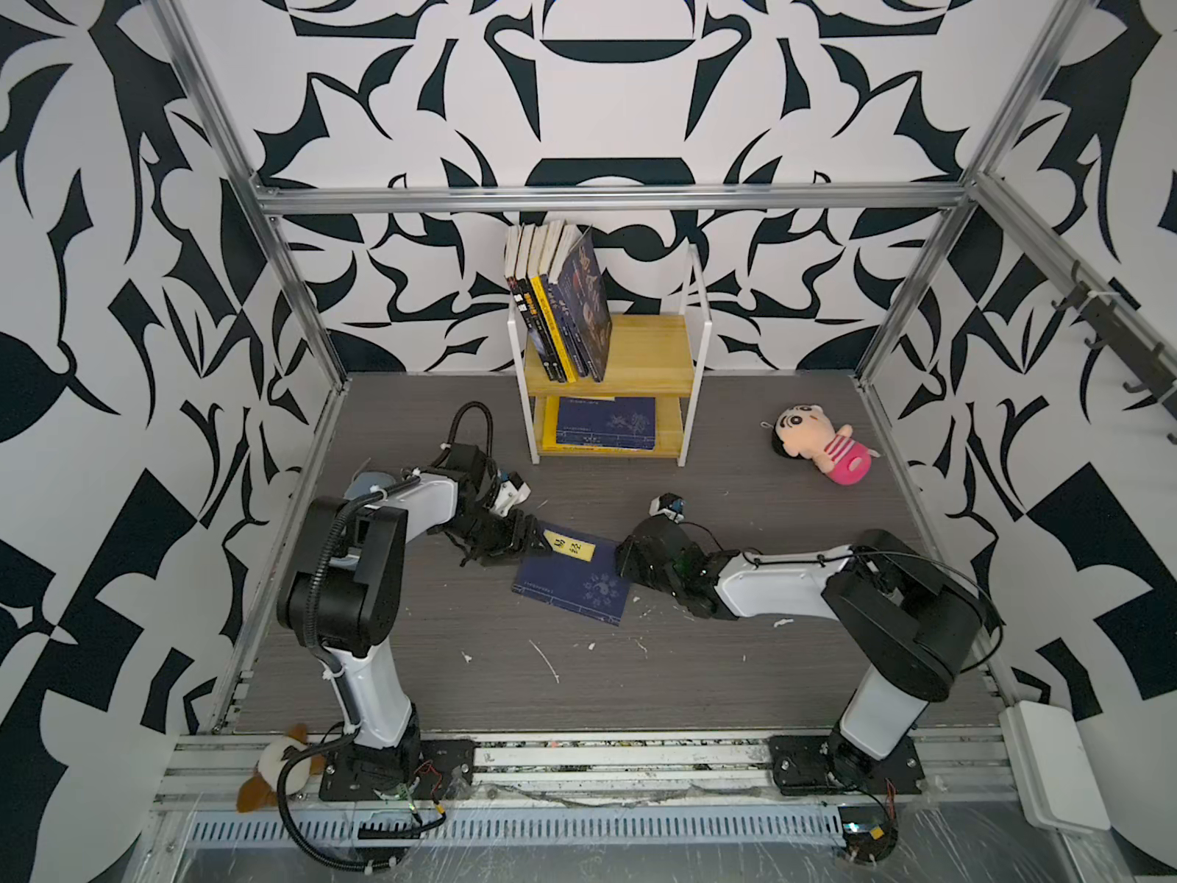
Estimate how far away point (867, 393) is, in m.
1.280
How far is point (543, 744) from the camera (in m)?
0.785
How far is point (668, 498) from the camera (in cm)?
88.1
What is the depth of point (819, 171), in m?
0.951
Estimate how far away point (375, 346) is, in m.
1.226
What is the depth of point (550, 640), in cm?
87.0
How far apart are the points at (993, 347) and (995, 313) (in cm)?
5.6
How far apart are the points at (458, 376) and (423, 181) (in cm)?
41.1
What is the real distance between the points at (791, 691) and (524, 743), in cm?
39.6
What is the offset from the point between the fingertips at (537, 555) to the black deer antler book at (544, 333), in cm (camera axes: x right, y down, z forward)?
1.7, -35.8, -7.0
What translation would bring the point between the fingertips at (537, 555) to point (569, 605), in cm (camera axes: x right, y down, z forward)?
5.3, 7.4, -2.8
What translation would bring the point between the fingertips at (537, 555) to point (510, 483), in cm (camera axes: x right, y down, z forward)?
-4.3, -12.2, -1.3
